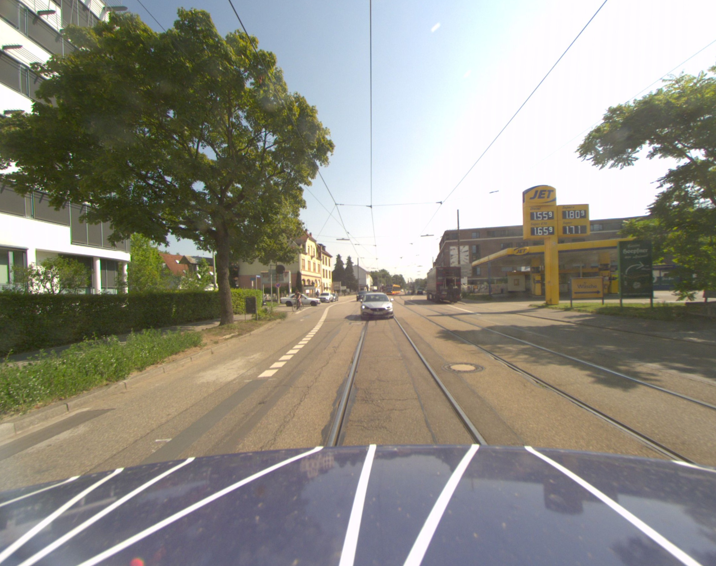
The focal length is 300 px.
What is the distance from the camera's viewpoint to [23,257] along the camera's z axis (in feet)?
52.6

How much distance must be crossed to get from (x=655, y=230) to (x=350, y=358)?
1711cm

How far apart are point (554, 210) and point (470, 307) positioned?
9.19 meters

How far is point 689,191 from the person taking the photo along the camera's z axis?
12517 mm

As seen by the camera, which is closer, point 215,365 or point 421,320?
point 215,365

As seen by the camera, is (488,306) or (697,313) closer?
(697,313)

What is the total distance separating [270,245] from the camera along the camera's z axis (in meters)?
16.1

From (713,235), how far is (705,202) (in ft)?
10.2

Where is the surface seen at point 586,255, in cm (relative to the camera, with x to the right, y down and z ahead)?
(2849, -337, 3628)

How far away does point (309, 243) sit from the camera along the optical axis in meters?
64.8

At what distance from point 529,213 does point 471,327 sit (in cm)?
1159

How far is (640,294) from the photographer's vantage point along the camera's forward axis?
12802 millimetres

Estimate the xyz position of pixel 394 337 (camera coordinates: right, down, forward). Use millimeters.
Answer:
(1306, 1905, 10467)

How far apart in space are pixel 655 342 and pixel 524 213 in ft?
45.2

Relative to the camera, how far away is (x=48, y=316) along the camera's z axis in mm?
9208

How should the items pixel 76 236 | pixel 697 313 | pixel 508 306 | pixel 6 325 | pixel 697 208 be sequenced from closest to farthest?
pixel 6 325 < pixel 697 313 < pixel 697 208 < pixel 76 236 < pixel 508 306

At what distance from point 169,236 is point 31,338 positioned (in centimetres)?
471

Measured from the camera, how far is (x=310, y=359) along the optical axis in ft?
24.6

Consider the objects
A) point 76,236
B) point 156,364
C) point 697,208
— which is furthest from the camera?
point 76,236

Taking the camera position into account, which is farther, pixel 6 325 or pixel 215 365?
pixel 6 325

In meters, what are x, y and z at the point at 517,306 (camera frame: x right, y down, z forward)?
(12.40, 1.84, 22.72)

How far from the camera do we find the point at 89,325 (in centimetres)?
1055

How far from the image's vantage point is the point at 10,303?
27.4ft
